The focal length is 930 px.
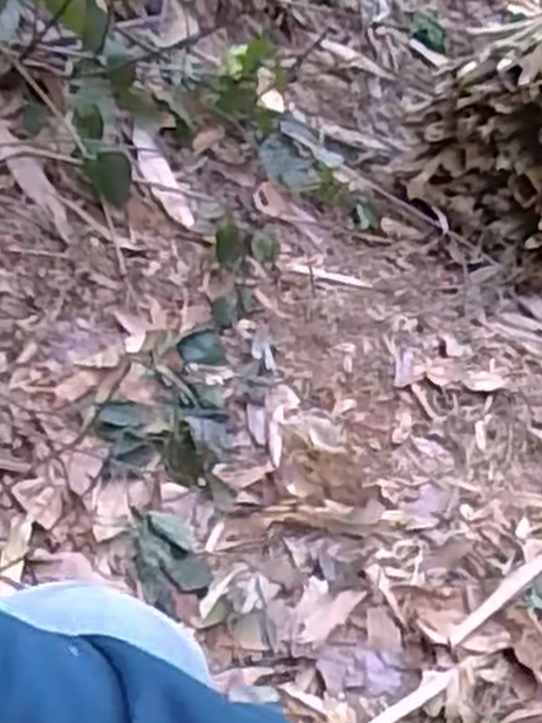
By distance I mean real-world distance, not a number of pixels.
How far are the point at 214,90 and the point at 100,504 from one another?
704 millimetres

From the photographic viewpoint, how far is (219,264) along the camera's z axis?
3.983 feet

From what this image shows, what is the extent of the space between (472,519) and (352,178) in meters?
0.72

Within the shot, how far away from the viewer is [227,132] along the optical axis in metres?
1.40

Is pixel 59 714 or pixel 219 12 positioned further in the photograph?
pixel 219 12

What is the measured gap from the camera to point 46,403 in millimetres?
1012

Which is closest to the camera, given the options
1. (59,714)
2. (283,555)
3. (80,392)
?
(59,714)

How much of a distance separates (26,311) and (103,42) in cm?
41.9

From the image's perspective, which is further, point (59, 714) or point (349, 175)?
point (349, 175)

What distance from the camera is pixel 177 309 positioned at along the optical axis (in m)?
1.15

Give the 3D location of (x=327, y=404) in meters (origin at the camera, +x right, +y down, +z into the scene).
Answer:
(0.068, 0.051, 1.099)

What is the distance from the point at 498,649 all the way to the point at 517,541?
0.16 m

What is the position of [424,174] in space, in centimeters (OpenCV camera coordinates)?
(26.2, -31.7, 158.0)

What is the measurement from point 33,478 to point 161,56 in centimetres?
71.4

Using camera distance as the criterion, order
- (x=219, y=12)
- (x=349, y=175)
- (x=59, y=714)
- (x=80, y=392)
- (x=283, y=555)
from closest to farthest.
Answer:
(x=59, y=714), (x=283, y=555), (x=80, y=392), (x=349, y=175), (x=219, y=12)

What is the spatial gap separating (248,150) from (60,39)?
1.006ft

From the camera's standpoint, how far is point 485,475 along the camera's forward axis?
1.05m

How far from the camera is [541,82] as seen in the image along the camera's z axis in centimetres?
143.5

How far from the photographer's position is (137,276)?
116.7 centimetres

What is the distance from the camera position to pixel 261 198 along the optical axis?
4.415ft

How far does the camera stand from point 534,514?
3.318 feet

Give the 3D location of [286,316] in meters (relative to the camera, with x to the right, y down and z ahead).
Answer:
(0.022, -0.058, 1.209)

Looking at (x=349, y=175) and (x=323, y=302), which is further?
(x=349, y=175)
